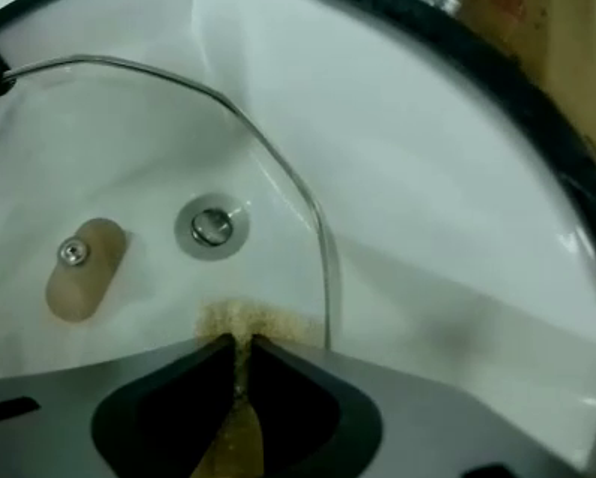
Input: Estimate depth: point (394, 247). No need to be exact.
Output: 0.13m
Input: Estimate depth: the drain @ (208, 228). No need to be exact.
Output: 0.17m
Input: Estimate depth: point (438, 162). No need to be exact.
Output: 0.10m
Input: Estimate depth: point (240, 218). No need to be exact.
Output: 0.18m
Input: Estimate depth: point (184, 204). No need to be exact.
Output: 0.17m
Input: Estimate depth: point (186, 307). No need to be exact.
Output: 0.14m
